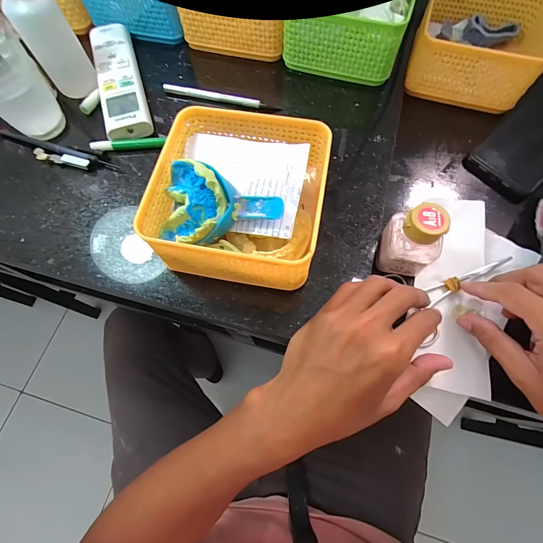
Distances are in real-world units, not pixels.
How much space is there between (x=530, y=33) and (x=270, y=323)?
1.548 feet

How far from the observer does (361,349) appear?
0.624ft

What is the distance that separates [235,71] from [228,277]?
27.7cm

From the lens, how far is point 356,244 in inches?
10.65

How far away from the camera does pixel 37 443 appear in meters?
1.124

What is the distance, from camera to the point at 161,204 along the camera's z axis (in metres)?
0.241

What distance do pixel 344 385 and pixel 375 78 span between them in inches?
13.13

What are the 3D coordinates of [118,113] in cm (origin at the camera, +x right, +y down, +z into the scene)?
(-16.1, -16.6, 31.0)

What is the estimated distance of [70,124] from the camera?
34.5cm

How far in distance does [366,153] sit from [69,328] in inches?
47.47

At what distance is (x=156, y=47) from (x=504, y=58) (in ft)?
1.312

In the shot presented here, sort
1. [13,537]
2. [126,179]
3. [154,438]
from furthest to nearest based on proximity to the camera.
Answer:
[13,537] → [154,438] → [126,179]

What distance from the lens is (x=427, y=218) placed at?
224 millimetres

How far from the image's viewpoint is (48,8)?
0.285 metres

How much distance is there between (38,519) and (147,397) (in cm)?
131.9

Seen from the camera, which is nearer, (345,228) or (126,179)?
(345,228)

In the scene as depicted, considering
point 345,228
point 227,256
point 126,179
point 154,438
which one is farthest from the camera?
point 154,438

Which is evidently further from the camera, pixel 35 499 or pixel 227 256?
pixel 35 499

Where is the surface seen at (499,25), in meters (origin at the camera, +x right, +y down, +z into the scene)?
(0.285, -0.307, 0.368)

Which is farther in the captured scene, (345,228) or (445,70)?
(445,70)

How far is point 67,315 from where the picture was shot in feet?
3.518

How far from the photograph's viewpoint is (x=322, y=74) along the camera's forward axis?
35.0 cm

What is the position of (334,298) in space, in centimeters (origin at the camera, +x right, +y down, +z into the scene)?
(5.0, 2.1, 23.5)
